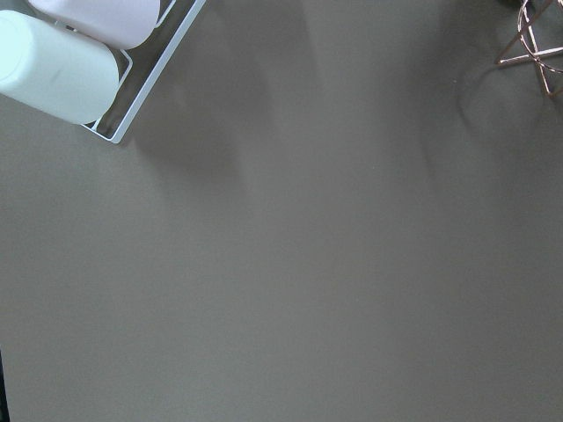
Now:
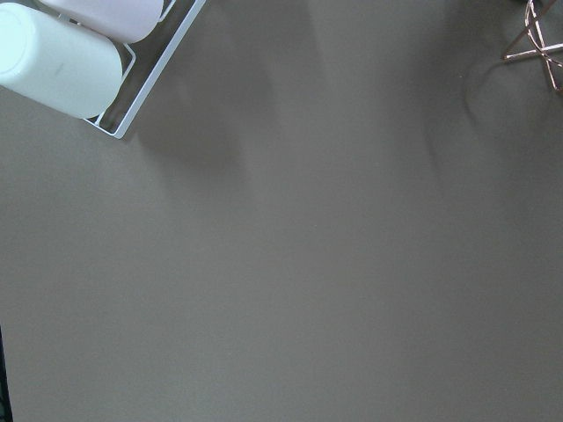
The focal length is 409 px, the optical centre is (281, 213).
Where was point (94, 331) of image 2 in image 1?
[91, 335]
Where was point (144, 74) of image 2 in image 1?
[141, 79]
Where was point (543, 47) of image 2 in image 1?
[536, 51]
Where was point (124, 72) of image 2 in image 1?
[121, 78]
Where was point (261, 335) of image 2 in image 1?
[258, 339]
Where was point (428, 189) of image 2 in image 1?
[423, 193]
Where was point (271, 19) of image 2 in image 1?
[267, 25]
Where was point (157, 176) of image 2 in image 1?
[154, 181]
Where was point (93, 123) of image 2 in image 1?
[90, 129]
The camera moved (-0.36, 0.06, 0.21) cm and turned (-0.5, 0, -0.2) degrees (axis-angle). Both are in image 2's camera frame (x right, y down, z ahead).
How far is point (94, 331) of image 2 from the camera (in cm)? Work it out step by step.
Match in image 1: (91, 335)
Lens distortion: small
Without the rotation = (91, 335) rotated by (0.5, 0, 0.2) degrees = (91, 330)
Disparity in x = 91 − 94 = -3 px, too small to triangulate
Estimated depth ≈ 42.3 cm
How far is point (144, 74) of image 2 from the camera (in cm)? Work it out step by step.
Match in image 1: (141, 79)
Lens distortion: small
Without the rotation = (141, 79) rotated by (0.5, 0, 0.2) degrees = (141, 75)
Disparity in x = 141 − 144 = -3 px, too small to triangulate
Estimated depth ≈ 43.4 cm
